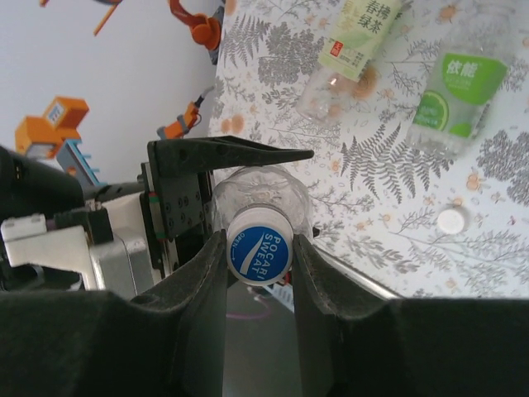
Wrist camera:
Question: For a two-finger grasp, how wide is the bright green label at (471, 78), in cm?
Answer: 5.5

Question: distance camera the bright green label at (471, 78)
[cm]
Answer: 30.0

